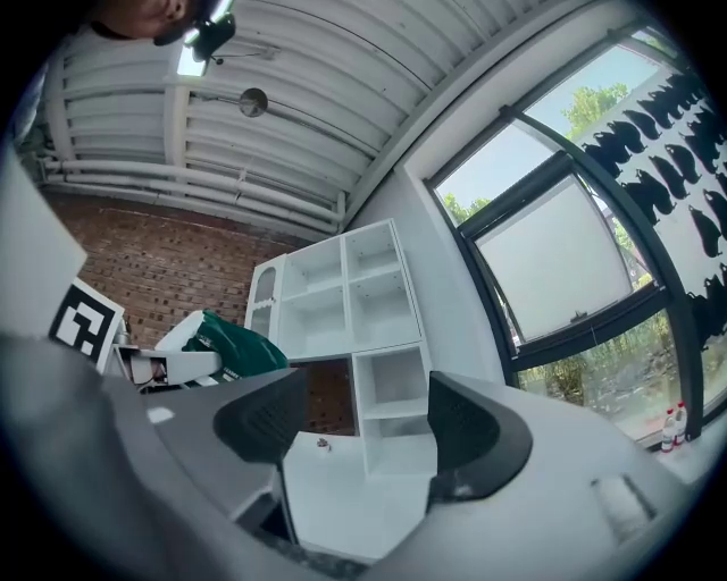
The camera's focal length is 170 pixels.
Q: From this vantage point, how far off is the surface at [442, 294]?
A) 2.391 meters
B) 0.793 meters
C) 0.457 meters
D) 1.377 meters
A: B) 0.793 meters
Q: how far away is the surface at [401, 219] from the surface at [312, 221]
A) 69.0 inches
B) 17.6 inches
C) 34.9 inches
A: C) 34.9 inches
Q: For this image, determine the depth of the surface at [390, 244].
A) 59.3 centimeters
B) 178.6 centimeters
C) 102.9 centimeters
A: C) 102.9 centimeters
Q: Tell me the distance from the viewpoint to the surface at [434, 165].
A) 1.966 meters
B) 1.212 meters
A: B) 1.212 meters
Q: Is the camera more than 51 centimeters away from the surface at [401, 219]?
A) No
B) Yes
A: B) Yes
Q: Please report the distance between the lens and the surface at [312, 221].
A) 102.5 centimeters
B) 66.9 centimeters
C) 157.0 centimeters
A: C) 157.0 centimeters
